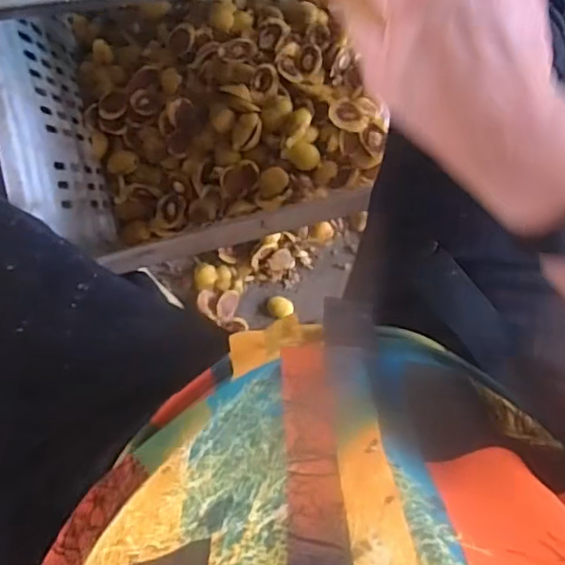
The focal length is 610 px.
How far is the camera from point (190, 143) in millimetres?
649

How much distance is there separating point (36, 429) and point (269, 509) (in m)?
0.186

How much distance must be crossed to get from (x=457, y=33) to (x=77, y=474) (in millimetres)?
326

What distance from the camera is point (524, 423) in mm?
340

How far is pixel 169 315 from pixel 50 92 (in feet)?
0.910

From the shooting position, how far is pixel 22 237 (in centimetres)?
41.6

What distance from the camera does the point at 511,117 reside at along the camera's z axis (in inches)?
8.51

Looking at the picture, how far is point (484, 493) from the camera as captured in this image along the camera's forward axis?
0.253 m

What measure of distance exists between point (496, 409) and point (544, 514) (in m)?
0.100

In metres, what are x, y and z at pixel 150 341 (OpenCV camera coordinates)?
(-0.085, 0.034, 0.426)

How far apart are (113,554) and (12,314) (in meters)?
0.185

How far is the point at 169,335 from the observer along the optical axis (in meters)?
0.433

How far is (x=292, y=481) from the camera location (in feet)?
0.889

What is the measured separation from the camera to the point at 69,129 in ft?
1.964

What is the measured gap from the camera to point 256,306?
0.773 m

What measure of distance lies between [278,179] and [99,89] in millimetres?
223

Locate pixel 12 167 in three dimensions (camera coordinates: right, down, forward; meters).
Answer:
(-0.211, -0.097, 0.500)

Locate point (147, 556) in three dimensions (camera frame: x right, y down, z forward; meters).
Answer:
(-0.049, 0.101, 0.257)

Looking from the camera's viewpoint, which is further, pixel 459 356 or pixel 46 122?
pixel 46 122
